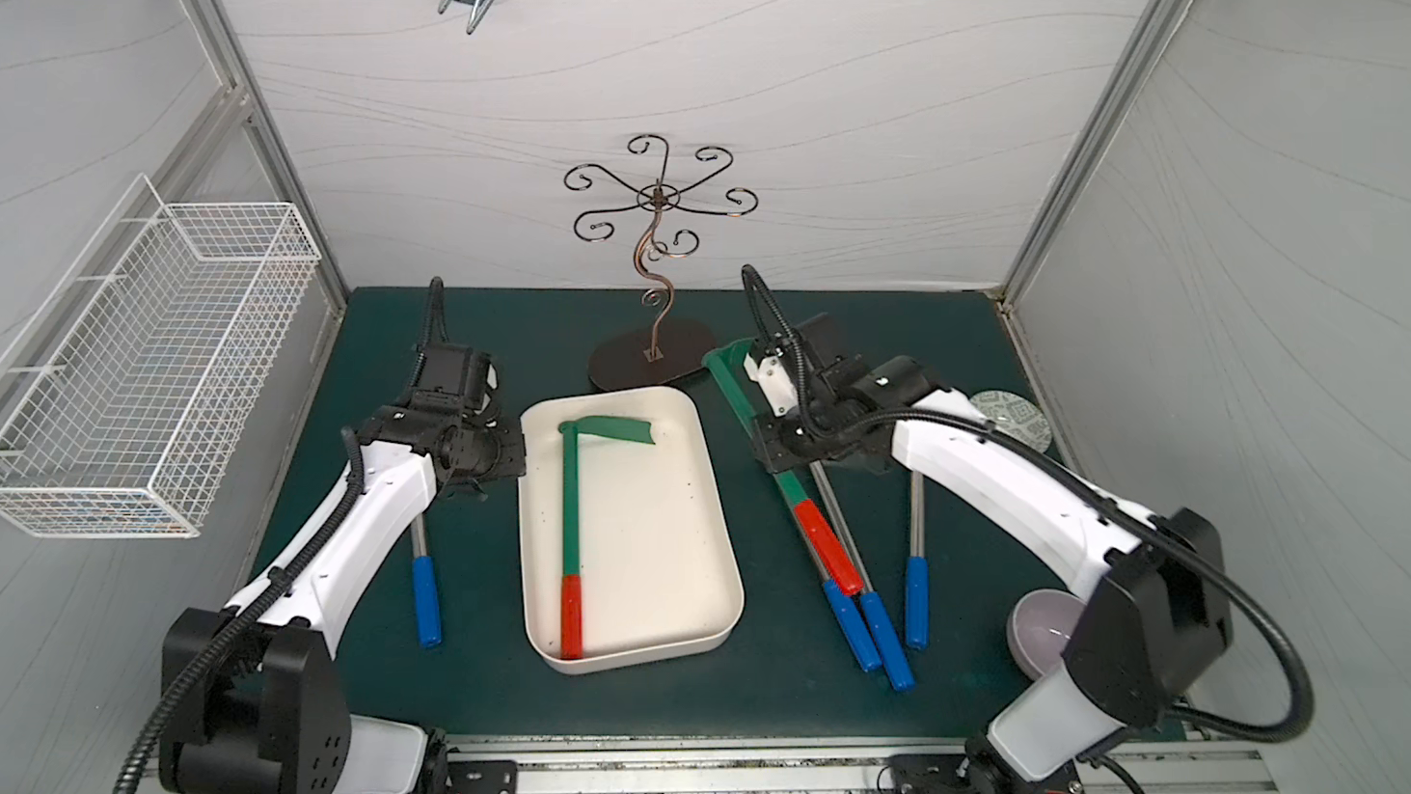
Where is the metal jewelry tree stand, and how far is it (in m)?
(656, 195), 0.909 m
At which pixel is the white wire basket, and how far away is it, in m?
(187, 311), 0.777 m
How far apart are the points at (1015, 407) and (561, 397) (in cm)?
66.5
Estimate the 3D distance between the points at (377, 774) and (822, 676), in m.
0.500
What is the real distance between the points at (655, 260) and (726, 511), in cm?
35.3
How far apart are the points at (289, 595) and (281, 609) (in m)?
0.009
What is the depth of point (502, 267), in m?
1.212
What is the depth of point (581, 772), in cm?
78.2
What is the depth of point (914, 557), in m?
0.914
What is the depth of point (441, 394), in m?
0.668
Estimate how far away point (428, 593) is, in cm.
87.8
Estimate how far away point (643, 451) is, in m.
1.027
